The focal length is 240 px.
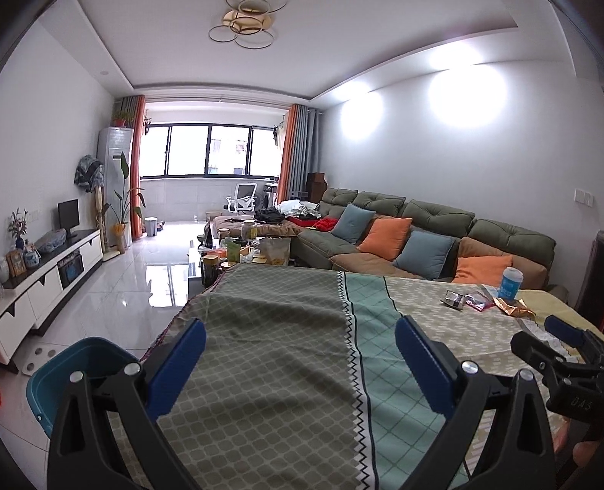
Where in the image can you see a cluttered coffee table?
(243,250)

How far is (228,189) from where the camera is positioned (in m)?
4.626

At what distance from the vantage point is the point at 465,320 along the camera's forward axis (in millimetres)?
327

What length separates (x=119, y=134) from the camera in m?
2.211

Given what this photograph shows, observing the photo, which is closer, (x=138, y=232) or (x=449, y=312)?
(x=449, y=312)

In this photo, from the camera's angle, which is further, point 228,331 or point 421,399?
point 228,331

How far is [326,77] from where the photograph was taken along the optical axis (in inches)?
98.49

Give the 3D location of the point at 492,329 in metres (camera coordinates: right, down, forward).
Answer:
(0.335, 0.146, 0.292)

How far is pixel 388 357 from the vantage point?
24.6 cm

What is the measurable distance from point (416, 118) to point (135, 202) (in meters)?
3.770

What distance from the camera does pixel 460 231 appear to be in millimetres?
1440

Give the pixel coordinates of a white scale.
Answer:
(37, 361)

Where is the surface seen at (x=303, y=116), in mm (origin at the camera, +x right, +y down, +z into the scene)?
(28, -2173, 3545)

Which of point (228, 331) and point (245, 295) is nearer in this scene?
point (228, 331)

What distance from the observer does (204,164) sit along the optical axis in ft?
14.433

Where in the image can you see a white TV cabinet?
(44, 277)

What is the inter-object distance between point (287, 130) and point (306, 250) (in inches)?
94.85

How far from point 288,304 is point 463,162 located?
2.030 meters

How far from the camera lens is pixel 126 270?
1.986 meters

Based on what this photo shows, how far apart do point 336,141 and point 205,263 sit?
3.052m

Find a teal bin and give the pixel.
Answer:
(52, 384)
